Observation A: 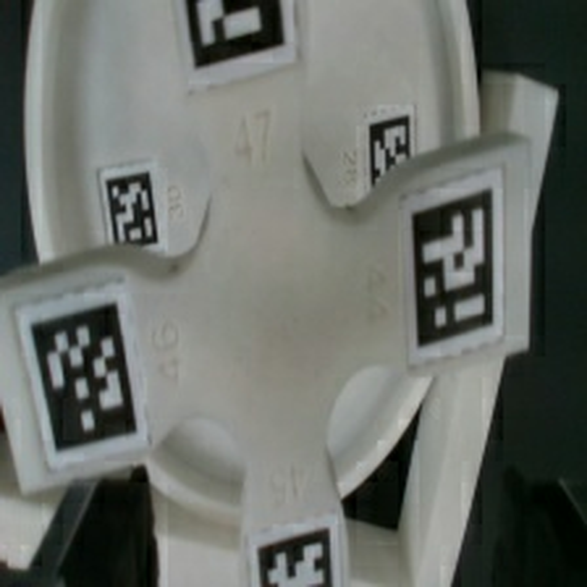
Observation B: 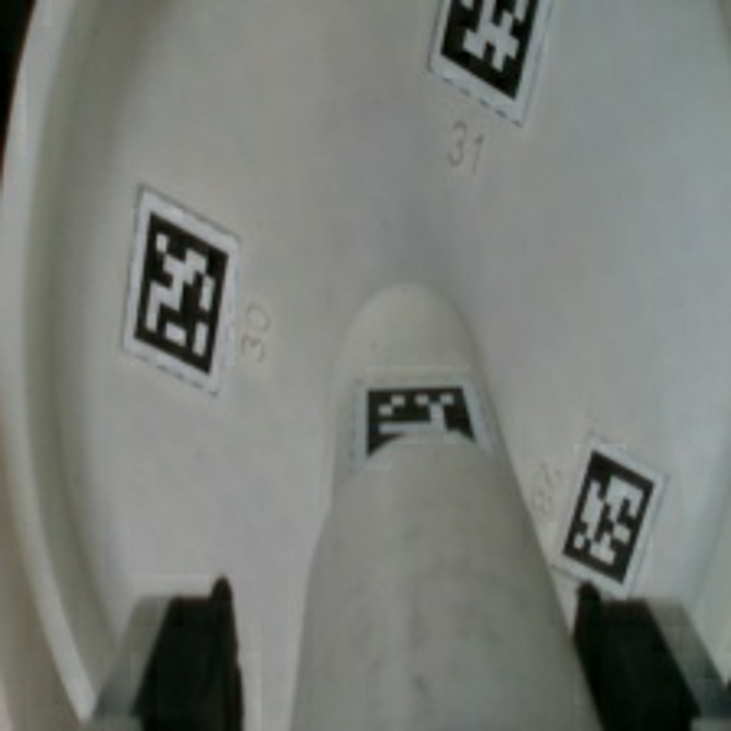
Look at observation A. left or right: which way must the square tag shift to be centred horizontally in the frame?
left
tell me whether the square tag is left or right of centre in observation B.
left
